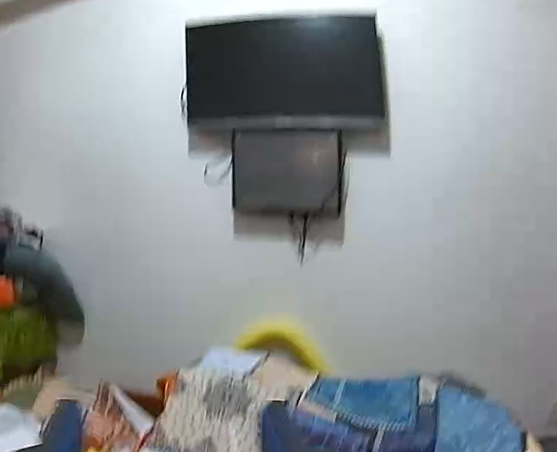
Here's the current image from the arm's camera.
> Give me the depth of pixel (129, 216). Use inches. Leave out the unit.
69.2
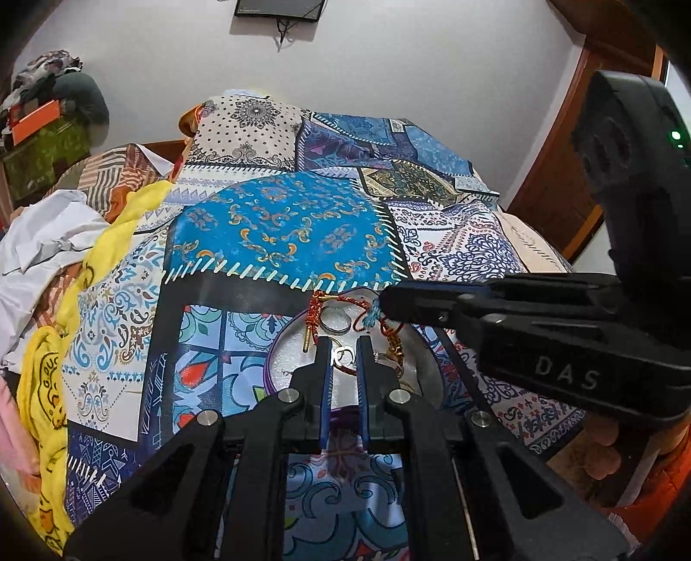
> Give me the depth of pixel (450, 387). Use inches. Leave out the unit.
6.1
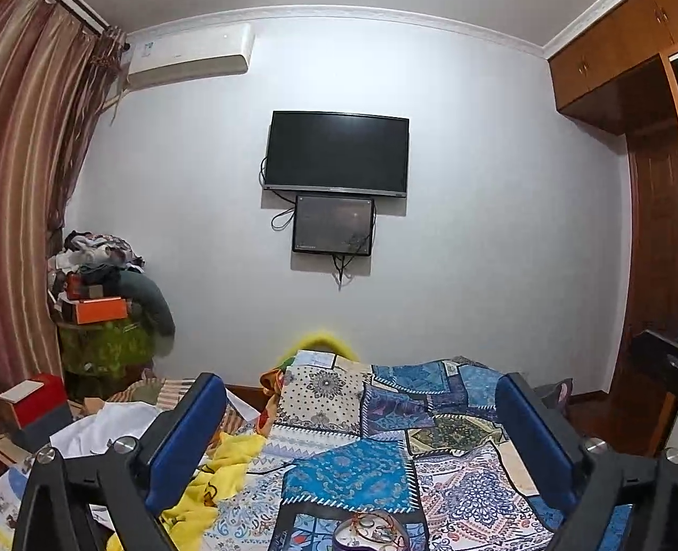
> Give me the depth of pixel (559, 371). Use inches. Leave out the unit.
69.9
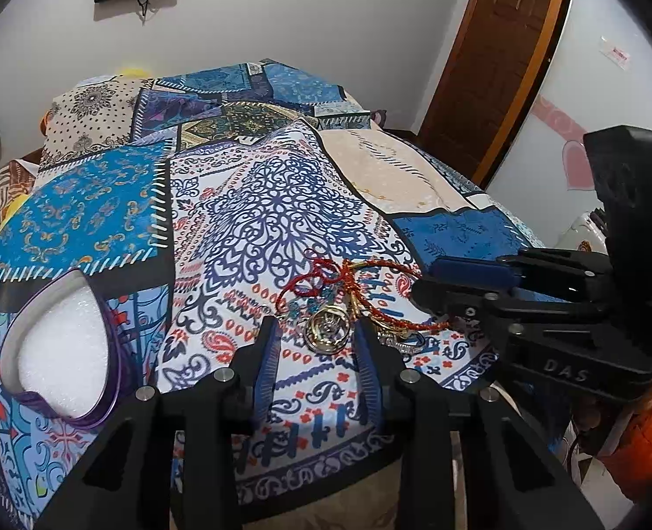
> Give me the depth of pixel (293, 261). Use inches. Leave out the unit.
5.8
